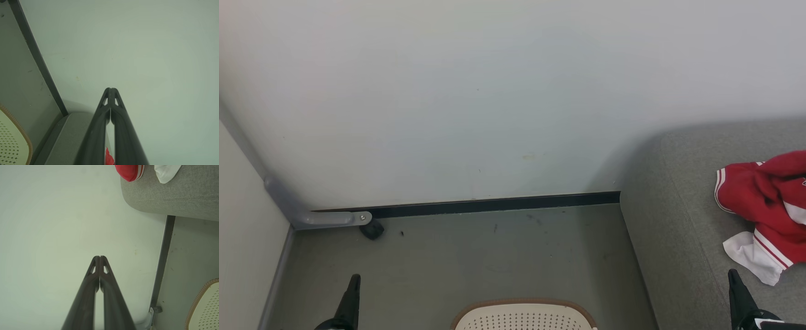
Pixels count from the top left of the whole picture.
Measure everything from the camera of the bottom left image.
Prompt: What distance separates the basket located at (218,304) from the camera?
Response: About 14.6in from the camera.

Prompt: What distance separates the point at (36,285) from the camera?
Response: About 24.5in from the camera.

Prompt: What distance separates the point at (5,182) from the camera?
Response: About 16.9in from the camera.

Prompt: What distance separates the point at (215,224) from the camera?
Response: About 17.3in from the camera.

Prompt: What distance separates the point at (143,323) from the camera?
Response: About 34.0in from the camera.

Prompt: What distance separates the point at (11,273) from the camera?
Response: About 22.0in from the camera.

